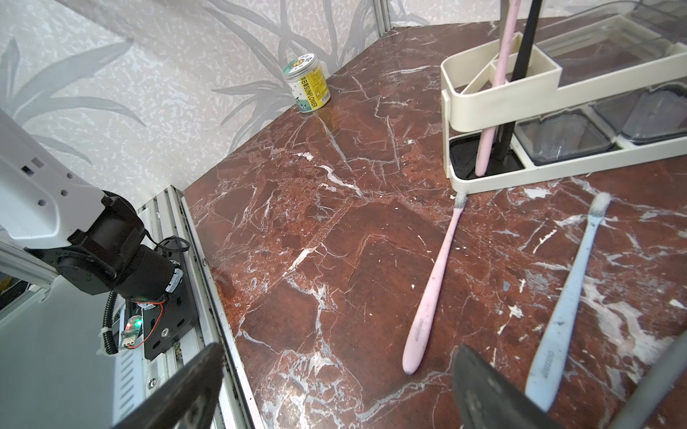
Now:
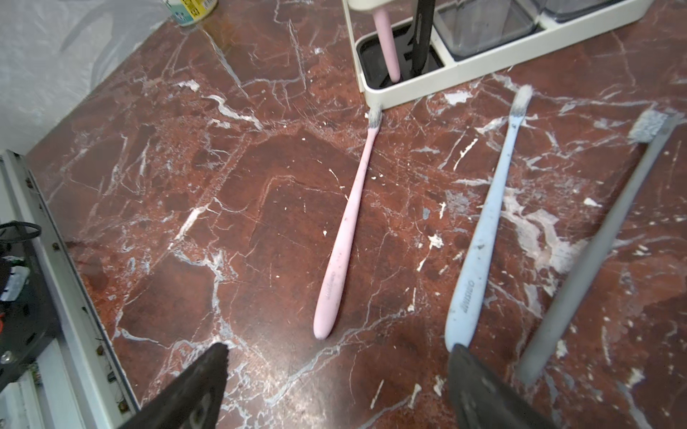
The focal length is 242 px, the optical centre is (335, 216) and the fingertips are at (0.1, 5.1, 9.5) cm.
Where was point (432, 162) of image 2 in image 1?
[512, 243]
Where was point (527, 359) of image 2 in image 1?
out of view
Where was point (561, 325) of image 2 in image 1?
[646, 410]
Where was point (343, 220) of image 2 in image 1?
[431, 279]
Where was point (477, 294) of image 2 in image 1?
[557, 364]
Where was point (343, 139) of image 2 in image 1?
[431, 213]
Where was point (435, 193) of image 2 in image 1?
[515, 270]
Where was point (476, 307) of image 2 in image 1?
[556, 376]
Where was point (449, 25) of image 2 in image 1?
[529, 135]
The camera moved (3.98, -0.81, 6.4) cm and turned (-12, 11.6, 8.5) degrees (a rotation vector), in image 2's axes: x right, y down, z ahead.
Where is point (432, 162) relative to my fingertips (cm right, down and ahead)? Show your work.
Same point in image 1: (512, 243)
Lens distortion: small
Corrected for the turn = (512, 243) rotated by (12, -11.6, -8.5) degrees = (445, 172)
Parallax in x = 445 - 432 = 13 px
Pixels from centre = 445 - 335 = 110 px
Depth = (focal length * move right - pixels from centre * move ahead) / parallax = (242 * 3.98 - 110 * 6.4) / 13 = (963.16 - 704) / 13 = 259.16 / 13 = 19.9 cm
Right of the camera: about 8.1 cm
Down from the camera: about -4.1 cm
From the fingertips = (right, down, depth) - fingertips = (8.1, -4.1, 19.9) - (0.1, 5.1, 9.5) = (8.0, -9.2, 10.4) cm
Would closing now pinch that exact spot? no
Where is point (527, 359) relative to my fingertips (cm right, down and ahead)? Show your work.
Same point in image 1: out of view, so can't triangulate
Estimated depth: about 12.4 cm
Right of the camera: about 9.9 cm
Down from the camera: about 6.9 cm
From the fingertips = (right, down, depth) - fingertips = (9.9, 6.9, 12.4) - (0.1, 5.1, 9.5) = (9.8, 1.8, 2.9) cm
Would closing now pinch that exact spot? no
